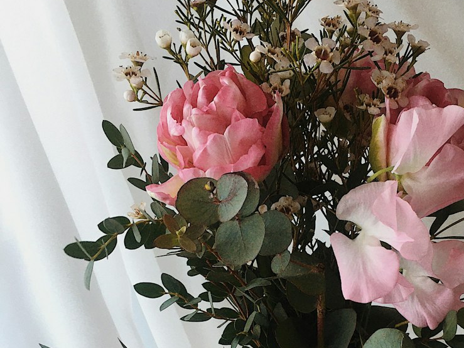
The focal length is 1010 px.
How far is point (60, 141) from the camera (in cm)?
94.2
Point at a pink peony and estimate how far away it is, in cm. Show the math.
Position in the image: (218, 131)
Edges: (147, 188), (282, 104)
Apparent size = √((282 − 147)² + (188 − 104)²) = 159 px
True size ≈ 10.1 cm
Distance = focal length × true size / apparent size = 1010 × 10.1 / 159 = 64.2 cm
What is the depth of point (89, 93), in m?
0.934
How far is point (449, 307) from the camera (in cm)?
63.5
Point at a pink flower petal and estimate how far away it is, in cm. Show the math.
Position in the image: (422, 134)
Edges: (389, 163), (461, 106)
Apparent size = √((461 − 389)² + (163 − 106)²) = 92 px
True size ≈ 5.6 cm
Distance = focal length × true size / apparent size = 1010 × 5.6 / 92 = 61.5 cm
